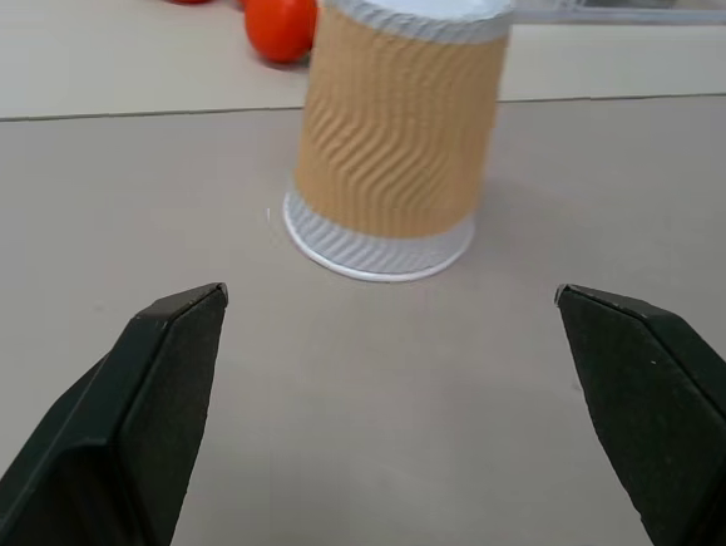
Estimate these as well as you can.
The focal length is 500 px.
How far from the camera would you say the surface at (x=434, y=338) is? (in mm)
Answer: That's 161 mm.
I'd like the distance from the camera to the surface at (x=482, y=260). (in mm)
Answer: Around 189 mm.
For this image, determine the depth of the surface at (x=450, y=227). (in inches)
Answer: That's 6.8 in.
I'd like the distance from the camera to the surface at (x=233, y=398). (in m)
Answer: Roughly 0.135 m from the viewpoint.
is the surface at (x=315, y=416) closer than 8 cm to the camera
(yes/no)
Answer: no
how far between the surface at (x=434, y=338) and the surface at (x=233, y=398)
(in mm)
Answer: approx 65 mm
